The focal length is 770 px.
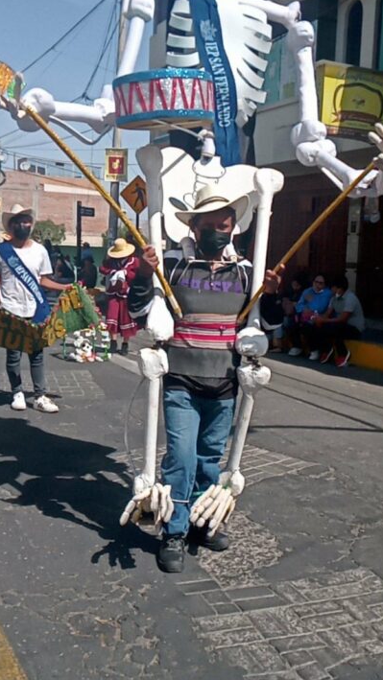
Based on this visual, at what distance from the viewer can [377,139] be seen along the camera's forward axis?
13.4 feet

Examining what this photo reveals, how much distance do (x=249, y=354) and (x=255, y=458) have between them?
2.07m

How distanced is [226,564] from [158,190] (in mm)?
2069

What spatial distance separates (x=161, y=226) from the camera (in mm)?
4333

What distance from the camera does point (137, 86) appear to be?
158 inches

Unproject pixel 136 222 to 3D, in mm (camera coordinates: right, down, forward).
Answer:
(-558, -1206, 7836)

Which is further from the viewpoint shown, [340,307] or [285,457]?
[340,307]

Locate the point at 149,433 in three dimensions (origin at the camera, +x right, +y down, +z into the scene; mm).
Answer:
(-223, 493, 4086)

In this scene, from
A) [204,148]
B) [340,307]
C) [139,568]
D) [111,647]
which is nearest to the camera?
[111,647]

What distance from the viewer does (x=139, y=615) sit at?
3.39 m

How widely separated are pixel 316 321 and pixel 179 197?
25.1ft

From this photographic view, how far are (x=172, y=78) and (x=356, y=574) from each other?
270cm

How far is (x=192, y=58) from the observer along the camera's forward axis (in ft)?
16.6

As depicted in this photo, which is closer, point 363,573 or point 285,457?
point 363,573

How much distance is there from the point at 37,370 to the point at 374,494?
3638 millimetres

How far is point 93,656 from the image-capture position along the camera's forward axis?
3065mm

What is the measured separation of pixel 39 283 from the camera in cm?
721

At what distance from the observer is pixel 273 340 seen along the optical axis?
13140mm

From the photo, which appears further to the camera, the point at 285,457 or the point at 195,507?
the point at 285,457

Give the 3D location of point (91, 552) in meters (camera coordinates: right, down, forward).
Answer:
(-0.52, 1.12, 4.07)

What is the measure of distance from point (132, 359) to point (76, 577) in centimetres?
765

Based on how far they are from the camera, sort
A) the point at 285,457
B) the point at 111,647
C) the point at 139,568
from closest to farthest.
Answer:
the point at 111,647 < the point at 139,568 < the point at 285,457

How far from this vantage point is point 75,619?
132 inches
